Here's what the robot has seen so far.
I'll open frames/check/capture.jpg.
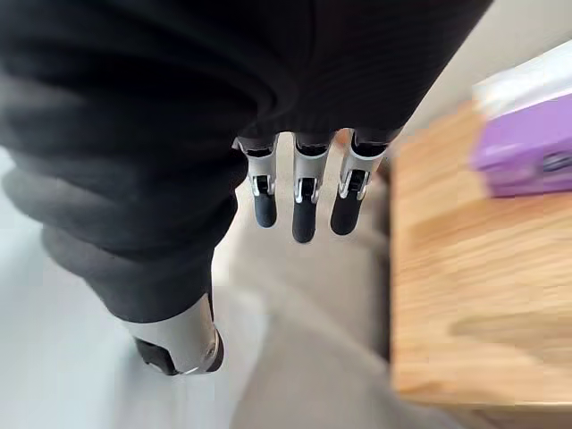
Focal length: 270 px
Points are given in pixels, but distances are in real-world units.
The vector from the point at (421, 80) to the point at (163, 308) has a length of 4.2 inches.
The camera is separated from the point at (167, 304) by 3.7 inches.
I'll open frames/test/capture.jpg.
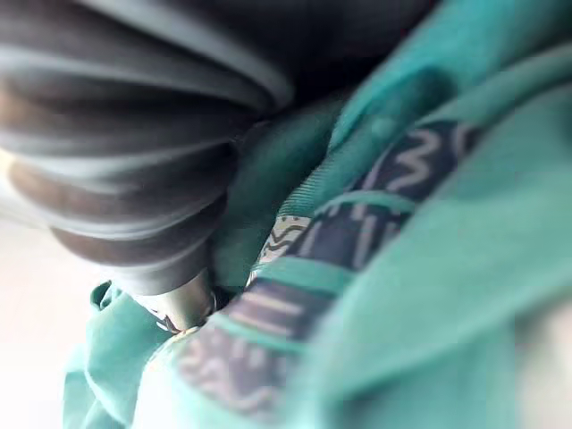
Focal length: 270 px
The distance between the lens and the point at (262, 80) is 2.6 inches.
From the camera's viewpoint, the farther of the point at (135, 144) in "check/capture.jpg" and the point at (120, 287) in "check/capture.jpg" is the point at (120, 287) in "check/capture.jpg".
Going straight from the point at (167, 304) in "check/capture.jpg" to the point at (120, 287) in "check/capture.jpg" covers 0.7 inches.
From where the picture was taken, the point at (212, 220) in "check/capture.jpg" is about 2.8 inches away.
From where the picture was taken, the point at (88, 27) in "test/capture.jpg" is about 1.8 inches away.
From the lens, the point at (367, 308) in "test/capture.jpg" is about 2.4 inches away.
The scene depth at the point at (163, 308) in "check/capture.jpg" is 3.7 inches.
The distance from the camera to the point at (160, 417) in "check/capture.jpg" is 6.4 inches.
